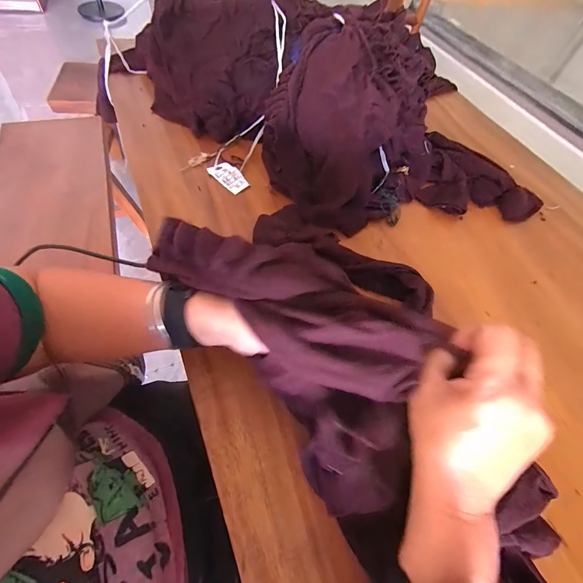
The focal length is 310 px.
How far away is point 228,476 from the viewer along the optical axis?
11.82 inches

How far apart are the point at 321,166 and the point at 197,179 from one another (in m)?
0.207

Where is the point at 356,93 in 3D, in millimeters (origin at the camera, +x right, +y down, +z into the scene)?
(91, -280, 445)

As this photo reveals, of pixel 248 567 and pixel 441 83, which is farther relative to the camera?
pixel 441 83

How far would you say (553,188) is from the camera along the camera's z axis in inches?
22.35

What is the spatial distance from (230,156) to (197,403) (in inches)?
16.62

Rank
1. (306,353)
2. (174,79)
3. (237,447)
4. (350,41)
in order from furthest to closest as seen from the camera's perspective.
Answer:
(174,79), (350,41), (237,447), (306,353)

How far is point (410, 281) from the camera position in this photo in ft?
1.300

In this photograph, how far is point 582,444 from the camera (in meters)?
0.348

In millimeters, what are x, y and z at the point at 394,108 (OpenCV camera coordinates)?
(155, -275, 473)

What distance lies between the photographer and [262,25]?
0.527 m

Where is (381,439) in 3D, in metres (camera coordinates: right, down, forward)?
(0.063, 0.104, 0.221)

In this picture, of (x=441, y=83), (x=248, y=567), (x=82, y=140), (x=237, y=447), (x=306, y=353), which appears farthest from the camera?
(x=82, y=140)

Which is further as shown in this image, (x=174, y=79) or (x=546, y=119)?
(x=546, y=119)

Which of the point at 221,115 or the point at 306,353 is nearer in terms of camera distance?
the point at 306,353

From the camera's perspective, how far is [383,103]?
1.518 ft

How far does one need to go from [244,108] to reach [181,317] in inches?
18.13

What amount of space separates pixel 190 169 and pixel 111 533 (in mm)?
482

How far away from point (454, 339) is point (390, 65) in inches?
17.59

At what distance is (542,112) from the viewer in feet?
3.902

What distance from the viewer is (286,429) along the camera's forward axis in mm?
328

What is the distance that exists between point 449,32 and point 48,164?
1594mm

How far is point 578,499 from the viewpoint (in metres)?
0.319
